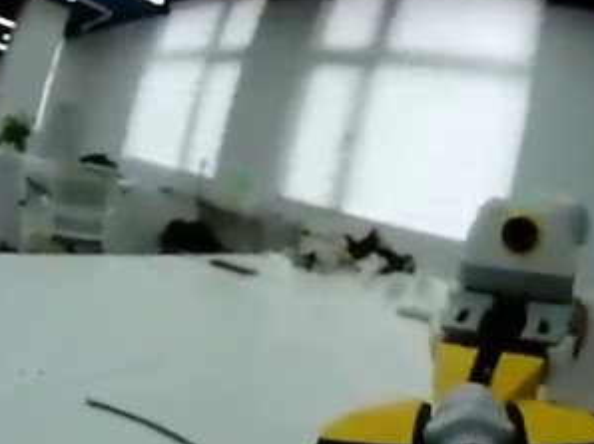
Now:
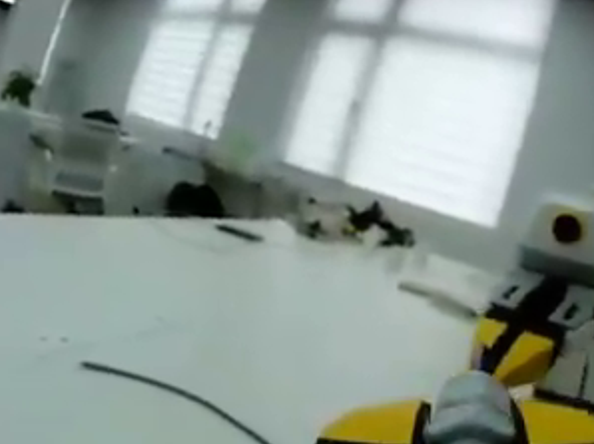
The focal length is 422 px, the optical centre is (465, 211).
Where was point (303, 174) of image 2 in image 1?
[302, 207]
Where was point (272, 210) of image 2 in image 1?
[269, 244]
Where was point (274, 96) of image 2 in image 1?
[267, 131]
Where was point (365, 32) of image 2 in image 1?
[354, 61]
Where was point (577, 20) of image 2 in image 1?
[564, 32]
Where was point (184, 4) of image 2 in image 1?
[173, 45]
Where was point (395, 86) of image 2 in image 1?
[387, 113]
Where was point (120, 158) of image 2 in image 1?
[118, 200]
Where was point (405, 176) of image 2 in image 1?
[403, 202]
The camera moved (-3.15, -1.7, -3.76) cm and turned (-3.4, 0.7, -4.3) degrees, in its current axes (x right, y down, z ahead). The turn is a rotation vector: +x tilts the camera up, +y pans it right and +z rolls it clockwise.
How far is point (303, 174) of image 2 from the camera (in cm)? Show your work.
Match in image 1: (302, 207)
Lens distortion: too large to triangulate
Depth ≈ 276.3 cm
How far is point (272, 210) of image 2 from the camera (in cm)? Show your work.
Match in image 1: (269, 244)
Lens distortion: too large to triangulate
Depth ≈ 238.6 cm
